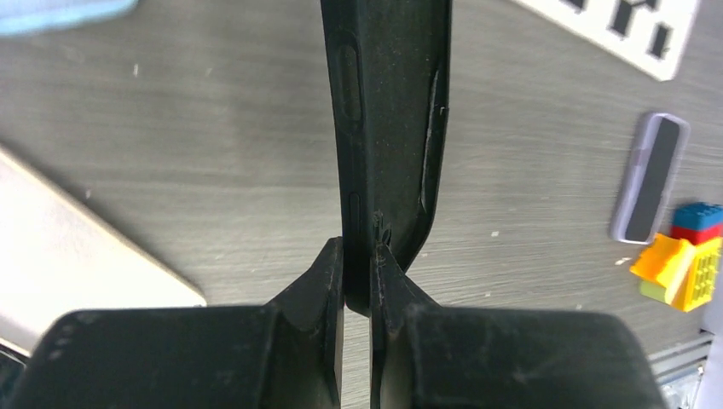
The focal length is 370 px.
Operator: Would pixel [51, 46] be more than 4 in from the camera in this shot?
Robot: yes
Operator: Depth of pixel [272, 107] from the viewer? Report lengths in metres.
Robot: 0.234 m
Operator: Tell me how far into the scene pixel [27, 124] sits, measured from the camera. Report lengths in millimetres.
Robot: 184 mm
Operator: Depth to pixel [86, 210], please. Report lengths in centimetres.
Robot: 19.9 cm
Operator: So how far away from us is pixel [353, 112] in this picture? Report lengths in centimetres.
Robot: 10.7 cm
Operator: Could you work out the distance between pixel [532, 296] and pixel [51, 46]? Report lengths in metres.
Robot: 0.435 m
